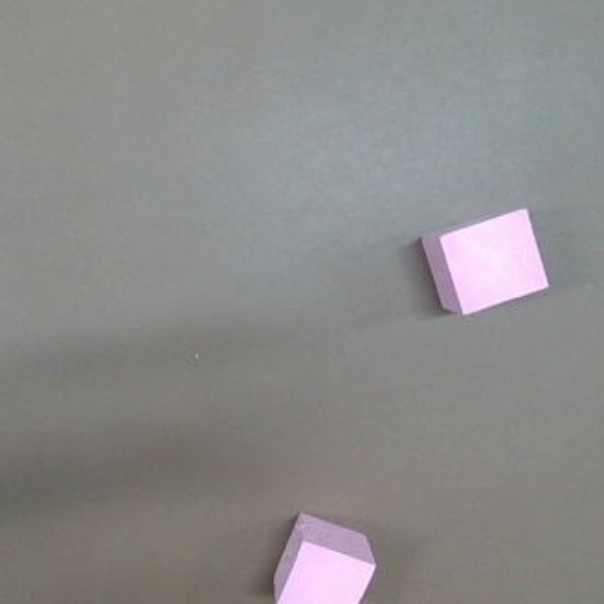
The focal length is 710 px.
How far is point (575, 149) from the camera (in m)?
0.536
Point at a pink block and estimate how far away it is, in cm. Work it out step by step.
Position in the image: (487, 263)
Endpoints: (474, 224), (498, 303)
Size in pixels = sqrt((498 - 474)^2 + (303 - 224)^2) = 83 px
Real size ≈ 5.8 cm
Distance = focal length * real size / size in pixels = 710 * 5.8 / 83 = 49.6 cm
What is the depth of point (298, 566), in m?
0.540
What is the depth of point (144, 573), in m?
0.611
